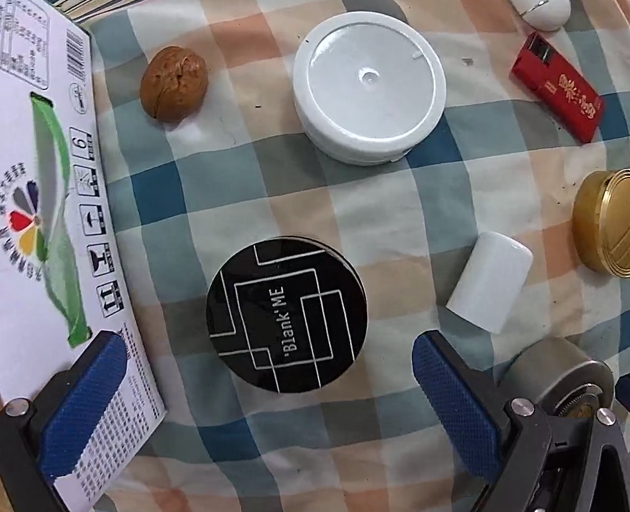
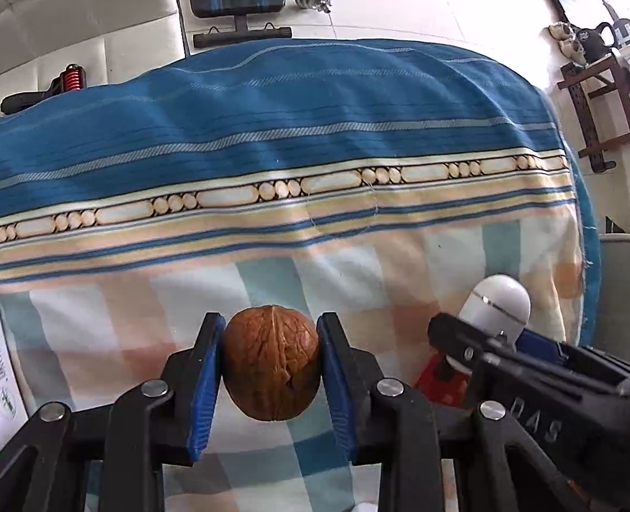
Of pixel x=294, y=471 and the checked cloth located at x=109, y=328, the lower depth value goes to the checked cloth located at x=109, y=328.
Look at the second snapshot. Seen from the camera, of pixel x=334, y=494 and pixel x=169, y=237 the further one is pixel x=334, y=494.
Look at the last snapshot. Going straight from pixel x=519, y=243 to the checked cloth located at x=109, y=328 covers 24.1 cm.
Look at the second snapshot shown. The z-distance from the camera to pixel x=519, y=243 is 19.1 cm.
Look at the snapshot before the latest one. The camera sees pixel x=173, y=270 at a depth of 16.8 cm.
